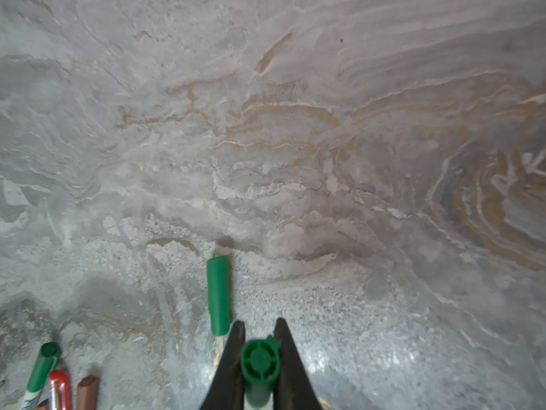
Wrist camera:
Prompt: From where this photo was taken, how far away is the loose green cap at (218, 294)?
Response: Close to 129 mm.

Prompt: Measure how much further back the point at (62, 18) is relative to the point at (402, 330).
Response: Roughly 43 mm farther from the camera.

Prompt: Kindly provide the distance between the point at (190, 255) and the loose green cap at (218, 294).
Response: Just about 31 mm.

